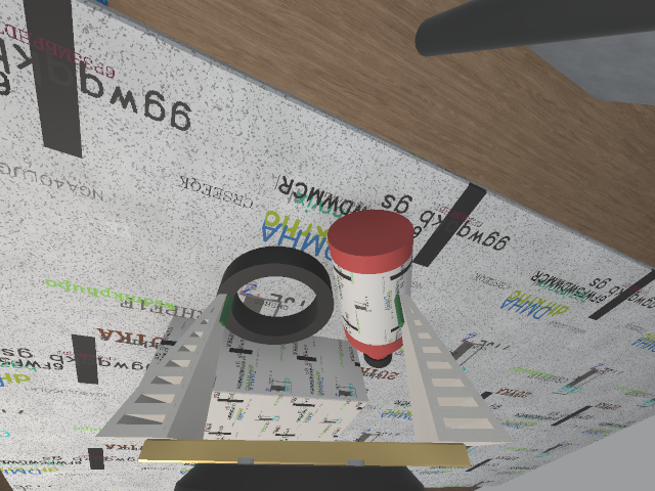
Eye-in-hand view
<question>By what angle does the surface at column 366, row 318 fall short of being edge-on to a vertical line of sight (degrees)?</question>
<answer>66</answer>
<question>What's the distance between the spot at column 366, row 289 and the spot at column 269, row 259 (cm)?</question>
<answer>7.9</answer>
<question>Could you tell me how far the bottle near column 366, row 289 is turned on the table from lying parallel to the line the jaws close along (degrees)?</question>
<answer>82</answer>
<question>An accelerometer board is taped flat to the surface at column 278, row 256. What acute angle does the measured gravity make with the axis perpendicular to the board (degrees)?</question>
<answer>90</answer>
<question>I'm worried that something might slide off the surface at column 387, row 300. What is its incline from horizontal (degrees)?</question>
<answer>7</answer>
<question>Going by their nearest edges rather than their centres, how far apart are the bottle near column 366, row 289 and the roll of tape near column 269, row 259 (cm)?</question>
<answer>0.5</answer>
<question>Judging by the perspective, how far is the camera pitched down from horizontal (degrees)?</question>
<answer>55</answer>
